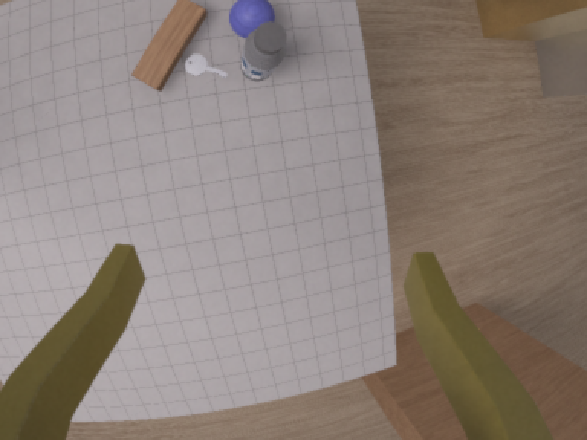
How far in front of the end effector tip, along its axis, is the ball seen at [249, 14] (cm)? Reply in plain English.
The forward distance from the fingertips along the gripper's axis to the ball seen at [249, 14] is 32.7 centimetres.

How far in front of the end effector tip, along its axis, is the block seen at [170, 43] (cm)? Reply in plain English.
The forward distance from the fingertips along the gripper's axis to the block seen at [170, 43] is 32.1 centimetres.

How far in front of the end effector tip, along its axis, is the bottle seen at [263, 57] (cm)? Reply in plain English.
The forward distance from the fingertips along the gripper's axis to the bottle seen at [263, 57] is 25.3 centimetres.

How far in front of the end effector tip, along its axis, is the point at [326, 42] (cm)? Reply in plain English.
The forward distance from the fingertips along the gripper's axis to the point at [326, 42] is 39.2 centimetres.

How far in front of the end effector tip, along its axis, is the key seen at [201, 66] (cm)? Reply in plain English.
The forward distance from the fingertips along the gripper's axis to the key seen at [201, 66] is 34.0 centimetres.

